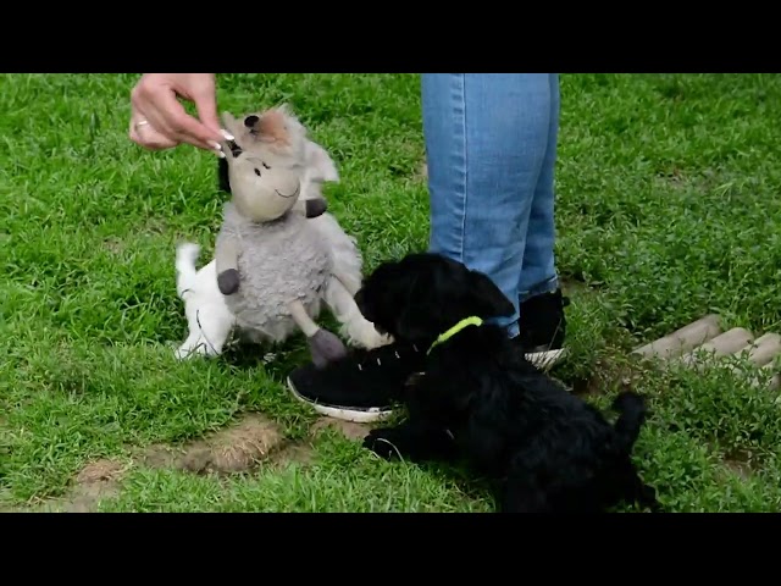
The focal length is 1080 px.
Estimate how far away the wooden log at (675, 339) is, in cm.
349.2
